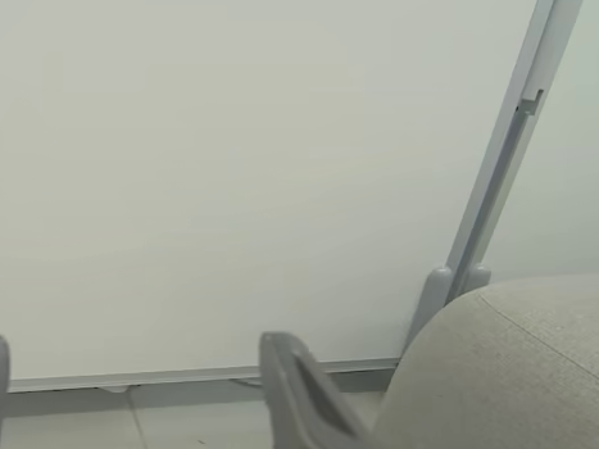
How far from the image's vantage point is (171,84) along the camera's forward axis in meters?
0.694

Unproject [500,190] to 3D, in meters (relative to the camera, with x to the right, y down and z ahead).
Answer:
(0.280, -0.047, 1.001)

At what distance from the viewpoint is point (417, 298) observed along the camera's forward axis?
40.48 inches

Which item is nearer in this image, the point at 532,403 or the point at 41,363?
the point at 532,403

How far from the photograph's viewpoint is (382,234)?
36.92 inches

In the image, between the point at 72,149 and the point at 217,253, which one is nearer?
the point at 72,149

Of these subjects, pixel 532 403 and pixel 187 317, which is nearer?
pixel 532 403

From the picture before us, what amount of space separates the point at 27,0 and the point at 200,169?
0.894 feet

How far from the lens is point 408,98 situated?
858mm

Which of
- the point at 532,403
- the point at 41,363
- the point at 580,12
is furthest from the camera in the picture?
the point at 580,12

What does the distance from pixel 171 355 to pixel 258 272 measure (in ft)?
0.548

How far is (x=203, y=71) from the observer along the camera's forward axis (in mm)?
707

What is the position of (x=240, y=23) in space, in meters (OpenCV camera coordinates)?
(-0.064, -0.218, 0.705)

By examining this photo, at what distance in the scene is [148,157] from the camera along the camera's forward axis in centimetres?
71.6

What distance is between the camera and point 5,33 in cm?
58.6

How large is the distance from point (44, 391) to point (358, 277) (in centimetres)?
48.4

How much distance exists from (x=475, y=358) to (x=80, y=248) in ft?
1.435

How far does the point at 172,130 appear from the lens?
0.717 metres

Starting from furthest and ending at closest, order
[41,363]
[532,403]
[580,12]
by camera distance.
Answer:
[580,12] → [41,363] → [532,403]

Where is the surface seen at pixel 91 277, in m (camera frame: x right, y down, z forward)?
(-0.251, 0.065, 0.745)

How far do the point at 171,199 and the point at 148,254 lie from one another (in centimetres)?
7.7

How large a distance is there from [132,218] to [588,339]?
470mm

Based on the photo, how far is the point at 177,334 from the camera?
0.844 meters
